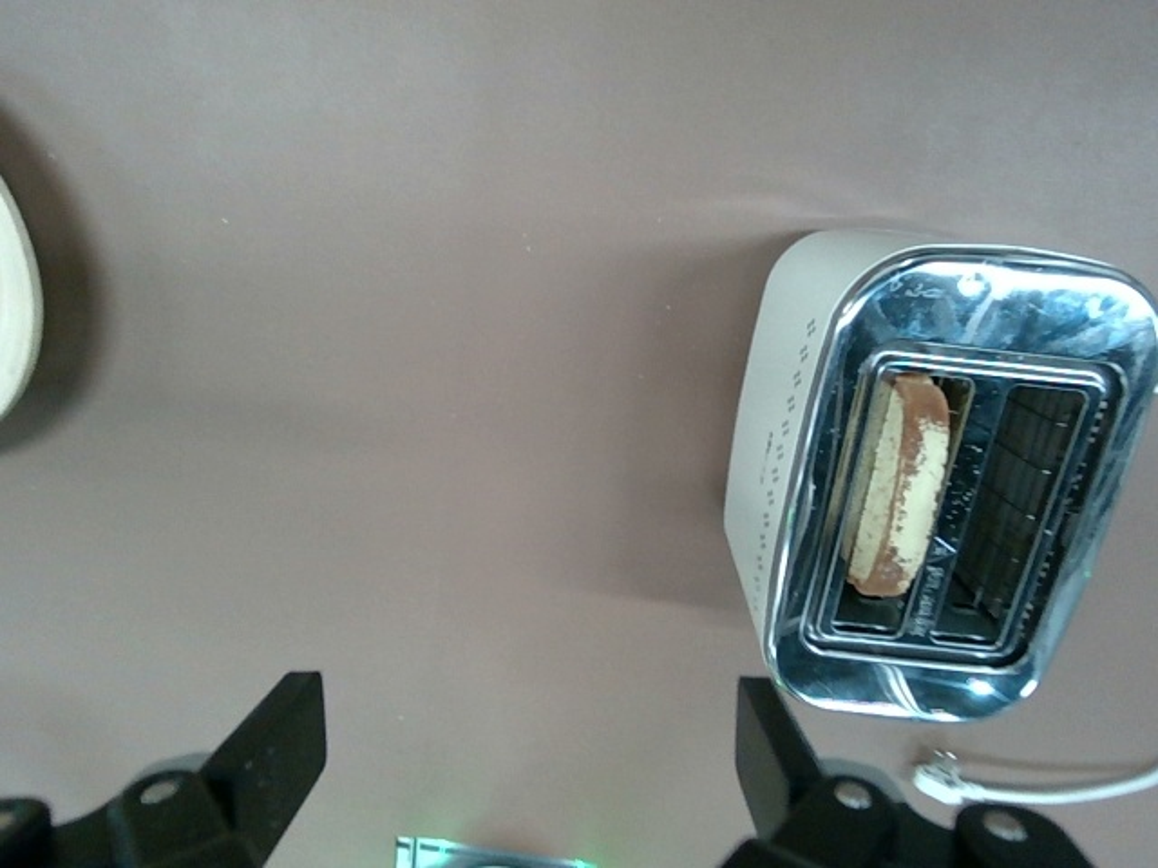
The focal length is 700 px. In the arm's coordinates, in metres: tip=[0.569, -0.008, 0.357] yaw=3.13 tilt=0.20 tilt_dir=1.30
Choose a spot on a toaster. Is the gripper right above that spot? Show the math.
Toaster: at (795, 436)
Where the gripper would land: (588, 366)
Error right in the image ≈ 0.107 m
Error up in the image ≈ 0.000 m
Image right, in the arm's axes = (cos(yaw), sin(yaw)) = (cos(3.13), sin(3.13)) = (-1.000, 0.012)
Image up, in the arm's axes = (-sin(yaw), cos(yaw)) = (-0.012, -1.000)
Move = error right × image right + error up × image up = 0.107 × (-1.000, 0.012) + 0.000 × (-0.012, -1.000) = (-0.107, 0.001) m
Target = tip + move = (0.569, -0.008) + (-0.107, 0.001) = (0.462, -0.007) m
Length of the move = √((-0.107)² + 0.001²) = 0.107 m
Lined up (within 0.02 m)? 0.107 ≥ 0.02, so no
